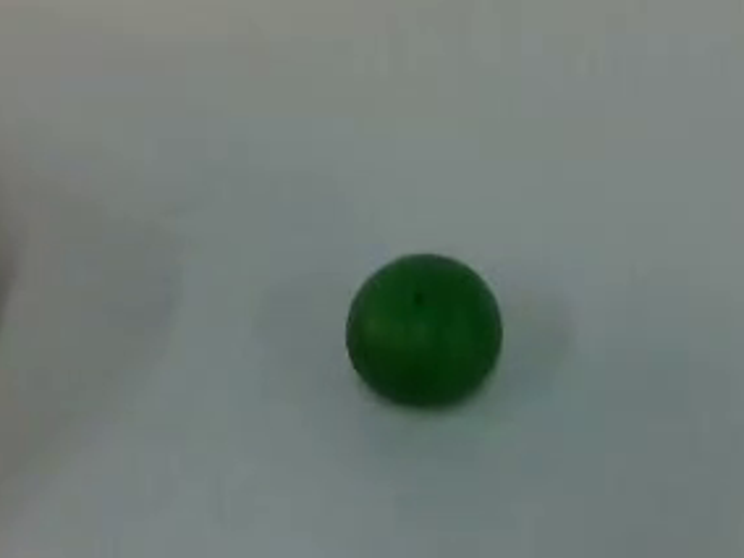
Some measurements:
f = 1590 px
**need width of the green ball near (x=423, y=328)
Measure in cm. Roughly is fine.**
4 cm

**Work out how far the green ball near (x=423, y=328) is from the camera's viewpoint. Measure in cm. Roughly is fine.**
44 cm

